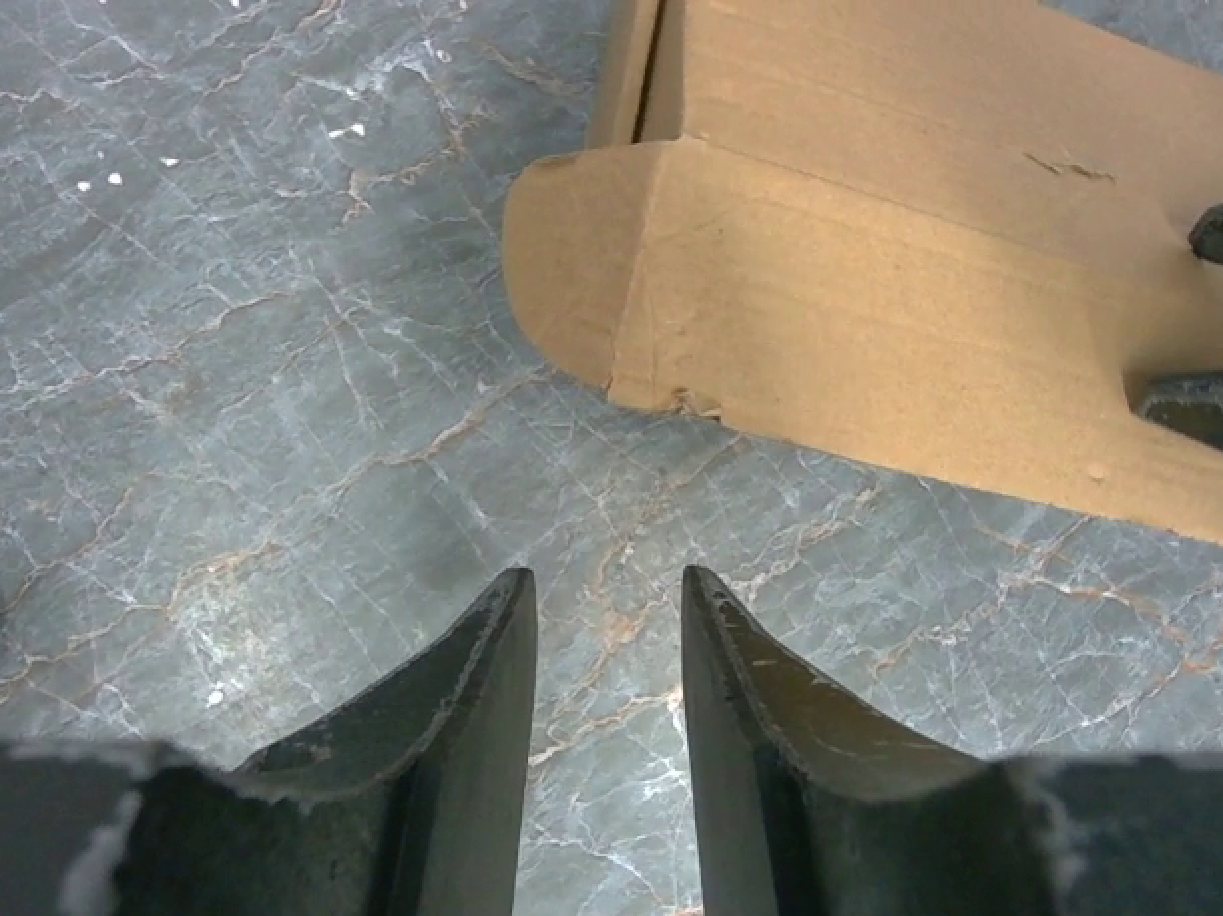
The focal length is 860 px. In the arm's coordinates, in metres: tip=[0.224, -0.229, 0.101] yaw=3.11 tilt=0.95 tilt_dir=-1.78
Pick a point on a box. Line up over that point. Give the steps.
Box: pixel (847, 257)
Going straight down, the gripper lands at: (529, 561)
Gap right in the picture: about 0.048 m
Gap up in the picture: about 0.062 m
Picture right, in the arm's axes = (cos(yaw), sin(yaw)) = (cos(3.11), sin(3.11)) = (-1.000, 0.032)
Picture up, in the arm's axes = (-sin(yaw), cos(yaw)) = (-0.032, -1.000)
Move = gap right * picture right + gap up * picture up = 0.048 * (-1.000, 0.032) + 0.062 * (-0.032, -1.000) = (-0.050, -0.060) m
Target = tip + move = (0.224, -0.229) + (-0.050, -0.060) = (0.174, -0.289) m
Distance to move = sqrt((-0.050)^2 + (-0.060)^2) = 0.078 m
Lined up before the move (within 0.02 m)? 0.078 >= 0.02, so no
